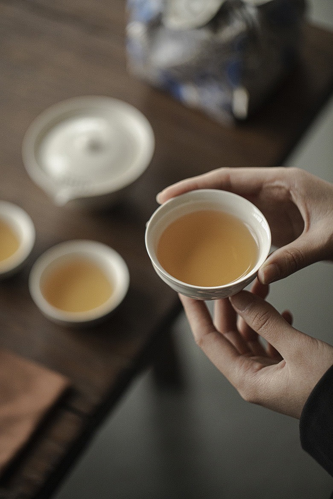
**Quick one: is the white ceramic teacup at (208, 204) under 10 cm wide?**
yes

**need width of the cup rim at (183, 202)
I need it in centimeters. Digits only.**
7.4

**Ignore everything else; how wide is the amber tea liquid at (207, 248)? I need it in centimeters. Digits only.**
6.1

